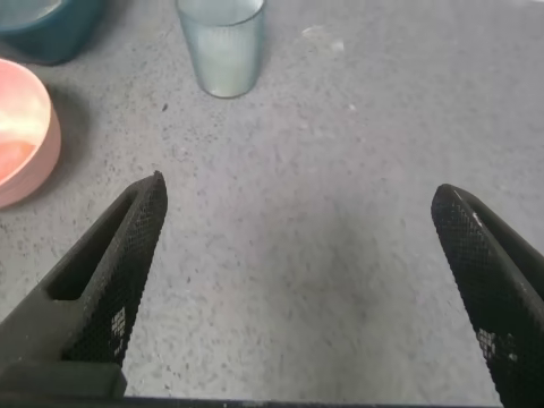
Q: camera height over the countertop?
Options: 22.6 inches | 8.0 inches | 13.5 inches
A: 13.5 inches
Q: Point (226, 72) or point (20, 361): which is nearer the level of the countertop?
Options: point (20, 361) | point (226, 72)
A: point (226, 72)
